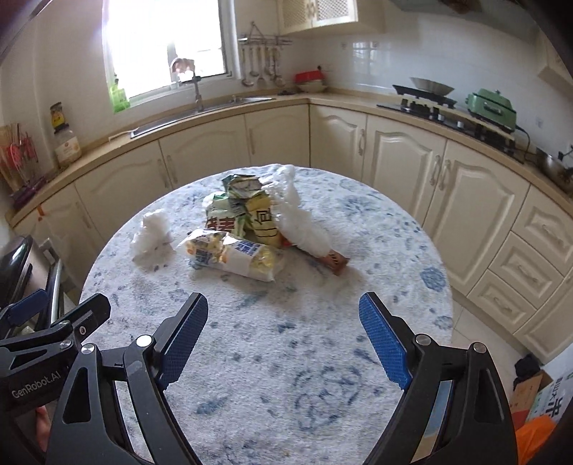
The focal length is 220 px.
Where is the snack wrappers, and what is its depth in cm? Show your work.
Location: (233, 254)
Opposite edges: (227, 272), (234, 237)
Apparent size = √((234 - 227)² + (272 - 237)²) = 36 px
True size ≈ 4.2 cm
Distance from the camera = focal length × true size / apparent size = 220 × 4.2 / 36 = 25.7 cm
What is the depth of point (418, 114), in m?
0.76
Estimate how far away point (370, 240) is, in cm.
28.8
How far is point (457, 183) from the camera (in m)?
0.66
